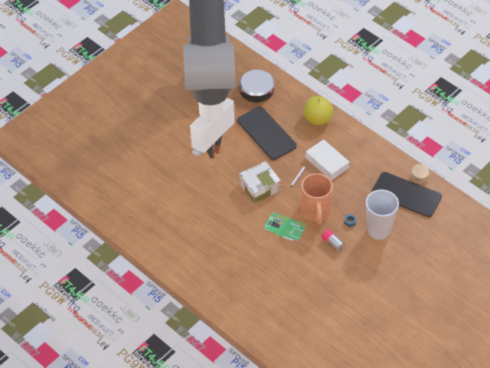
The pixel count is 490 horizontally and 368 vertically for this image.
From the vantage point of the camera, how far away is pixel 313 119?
3104mm

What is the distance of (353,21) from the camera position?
178.45 inches

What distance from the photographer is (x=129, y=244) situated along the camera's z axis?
293.6cm

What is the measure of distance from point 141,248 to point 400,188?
2.012ft

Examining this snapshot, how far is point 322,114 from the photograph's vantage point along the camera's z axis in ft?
10.152

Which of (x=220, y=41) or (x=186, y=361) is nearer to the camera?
(x=220, y=41)

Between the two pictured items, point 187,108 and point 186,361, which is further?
point 186,361

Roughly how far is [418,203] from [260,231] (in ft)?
1.212

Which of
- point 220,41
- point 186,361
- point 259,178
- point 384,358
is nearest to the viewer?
point 220,41

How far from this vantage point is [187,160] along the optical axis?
3.080m

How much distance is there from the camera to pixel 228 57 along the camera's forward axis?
2.480 metres

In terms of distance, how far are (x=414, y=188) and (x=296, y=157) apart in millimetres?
289

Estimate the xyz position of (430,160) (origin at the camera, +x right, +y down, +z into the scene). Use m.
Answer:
(0.593, -0.075, 4.155)

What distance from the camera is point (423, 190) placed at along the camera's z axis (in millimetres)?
3009

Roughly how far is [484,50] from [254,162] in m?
1.629

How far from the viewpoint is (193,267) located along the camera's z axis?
289.6 centimetres

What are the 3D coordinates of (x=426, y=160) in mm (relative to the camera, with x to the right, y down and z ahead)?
(580, -75, 4155)
